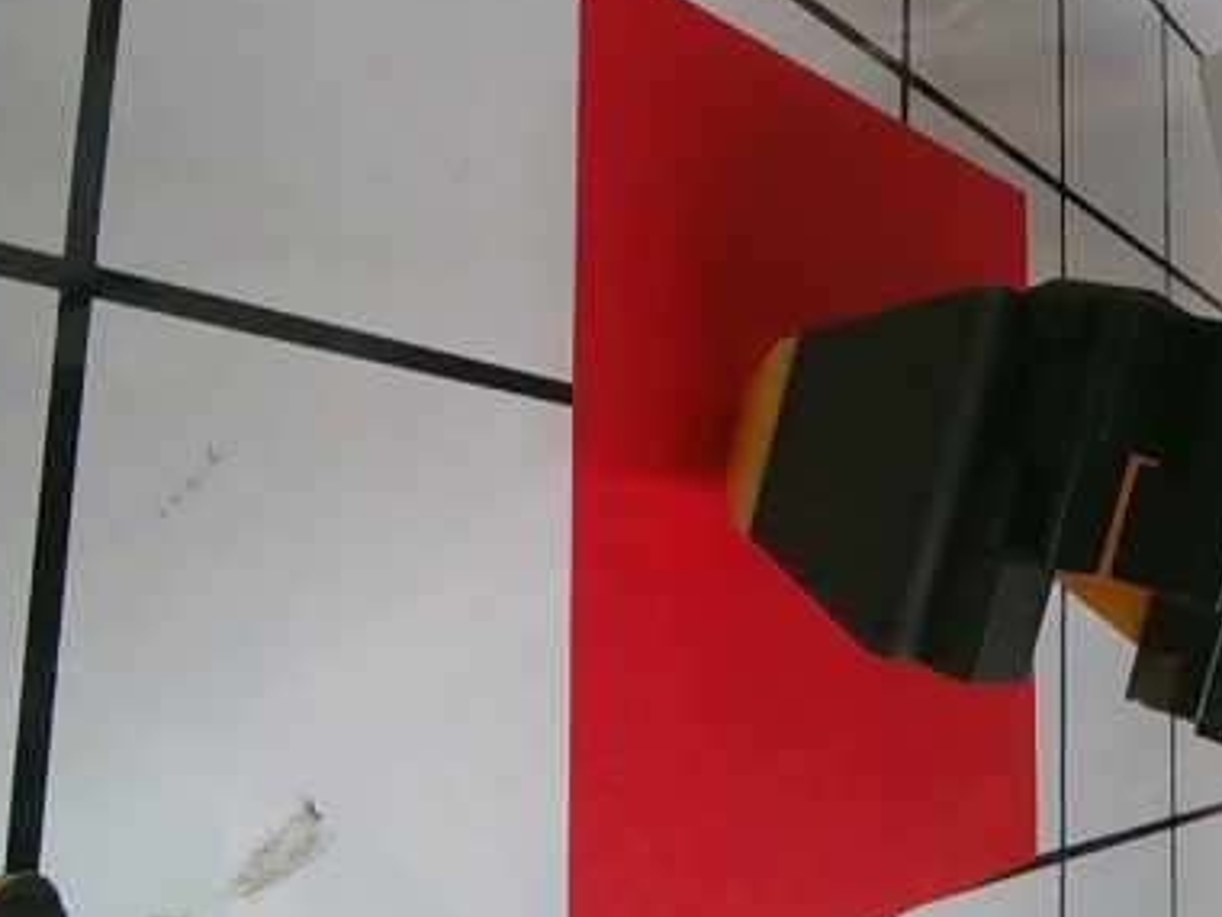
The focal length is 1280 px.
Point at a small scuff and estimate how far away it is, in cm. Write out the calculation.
Pixel: (300, 838)
Edge pixels: (246, 896), (323, 814)
Apparent span = sqrt((323 - 246)^2 + (896 - 814)^2) = 112 px
Physical span ≈ 1.4 cm
Depth = focal length * physical span / apparent span = 1280 * 1.4 / 112 = 16.0 cm
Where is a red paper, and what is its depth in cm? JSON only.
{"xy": [779, 789], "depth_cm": 25.9}
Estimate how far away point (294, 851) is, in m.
0.170
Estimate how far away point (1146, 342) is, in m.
0.188
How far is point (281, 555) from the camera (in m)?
0.171
